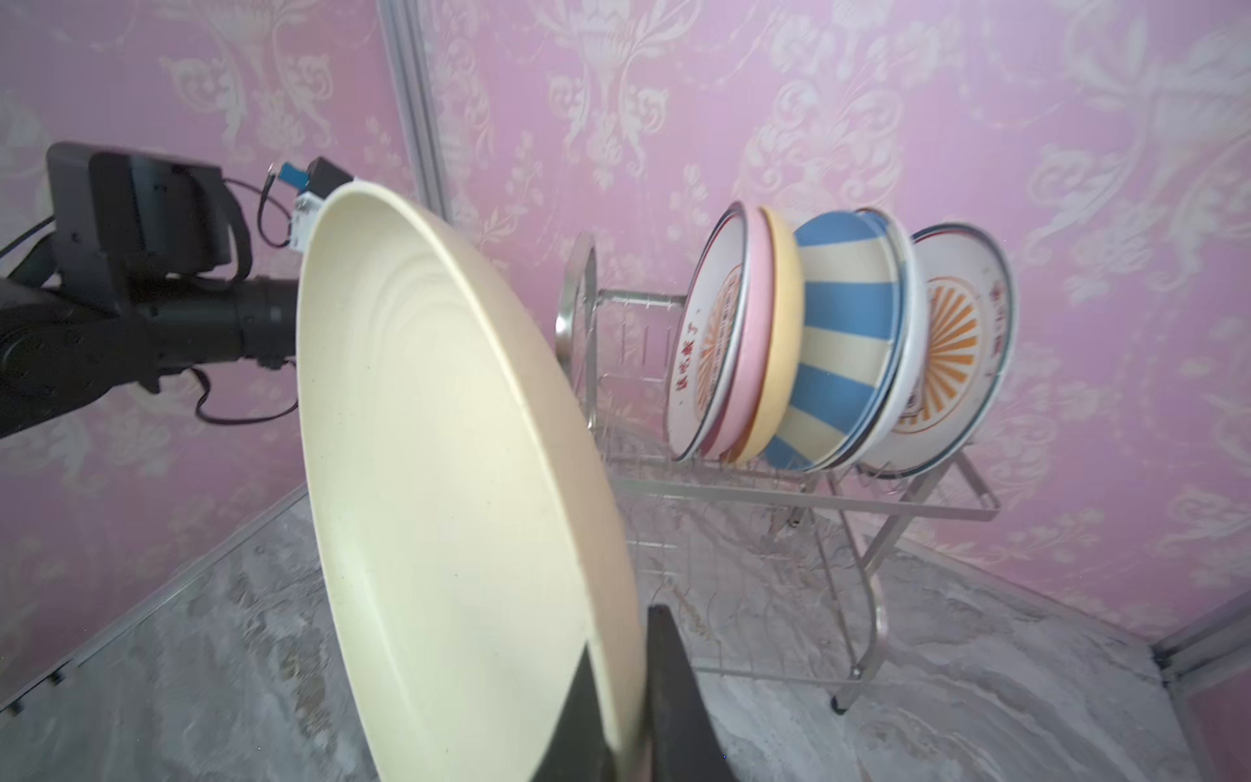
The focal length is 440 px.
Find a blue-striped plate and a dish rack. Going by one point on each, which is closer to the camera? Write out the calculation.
Blue-striped plate: pixel (853, 291), depth ≈ 32.4 cm
Dish rack: pixel (745, 607), depth ≈ 57.1 cm
Depths: 32.4 < 57.1
Answer: blue-striped plate
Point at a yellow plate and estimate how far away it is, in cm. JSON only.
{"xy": [788, 270], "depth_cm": 28.4}
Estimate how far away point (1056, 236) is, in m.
0.430
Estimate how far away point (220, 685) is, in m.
0.469
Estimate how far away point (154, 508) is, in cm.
55.6
